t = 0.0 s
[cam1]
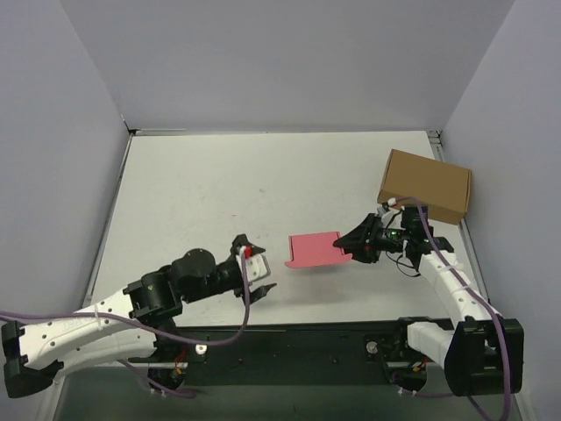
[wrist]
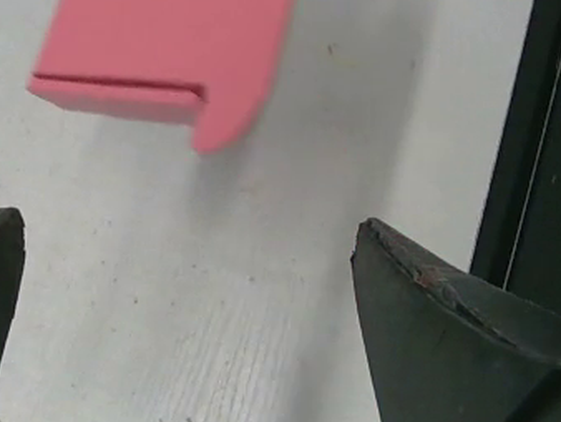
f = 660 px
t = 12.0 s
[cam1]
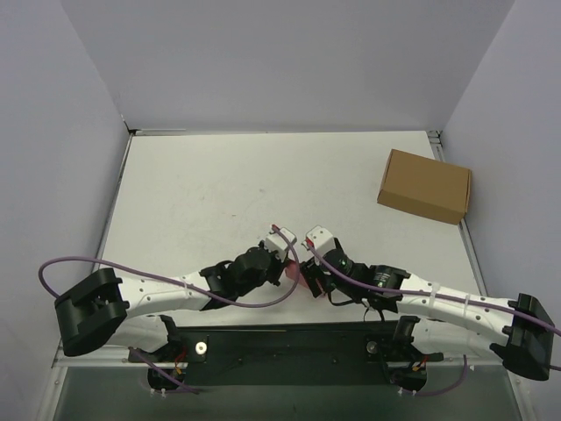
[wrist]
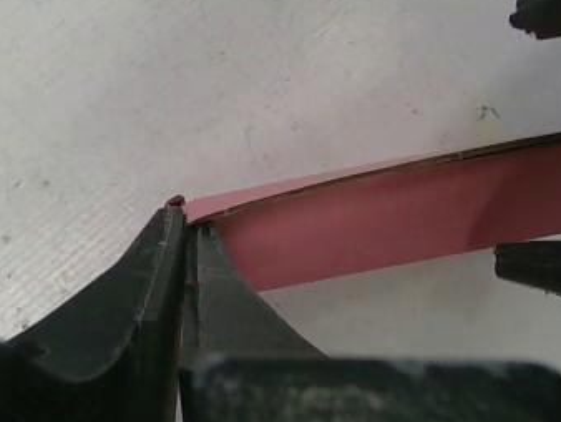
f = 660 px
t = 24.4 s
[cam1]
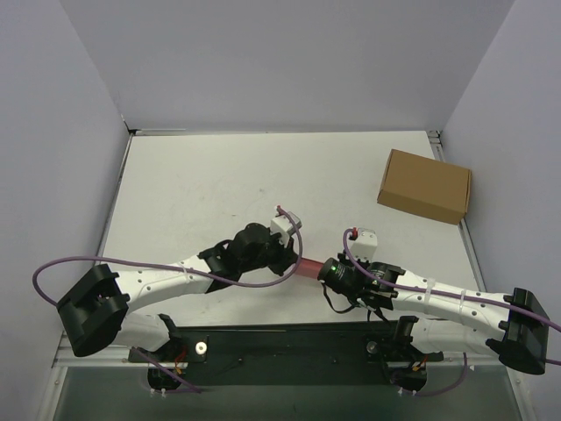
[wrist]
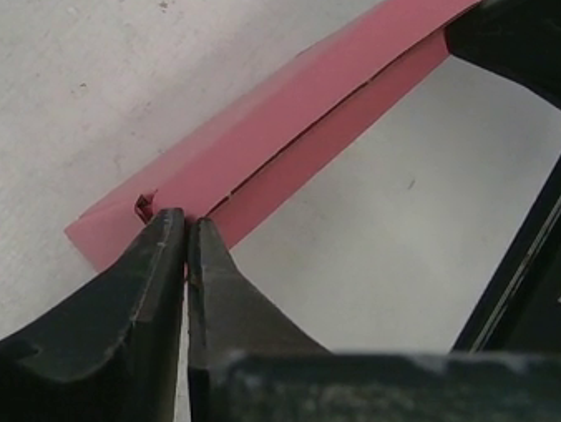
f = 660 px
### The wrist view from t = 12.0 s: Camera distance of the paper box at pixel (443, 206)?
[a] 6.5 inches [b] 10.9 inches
a

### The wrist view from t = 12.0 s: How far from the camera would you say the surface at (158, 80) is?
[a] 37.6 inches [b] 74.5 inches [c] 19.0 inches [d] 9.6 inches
d

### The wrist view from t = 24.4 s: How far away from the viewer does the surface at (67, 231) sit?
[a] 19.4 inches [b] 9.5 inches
b

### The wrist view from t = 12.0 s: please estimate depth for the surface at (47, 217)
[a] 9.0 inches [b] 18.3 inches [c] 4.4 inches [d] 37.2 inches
a

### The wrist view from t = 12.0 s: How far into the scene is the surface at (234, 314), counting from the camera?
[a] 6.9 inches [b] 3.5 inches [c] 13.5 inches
b

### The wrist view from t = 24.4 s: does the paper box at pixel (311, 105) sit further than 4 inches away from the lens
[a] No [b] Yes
b

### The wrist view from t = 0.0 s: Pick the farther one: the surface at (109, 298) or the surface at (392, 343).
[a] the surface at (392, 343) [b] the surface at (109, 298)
b

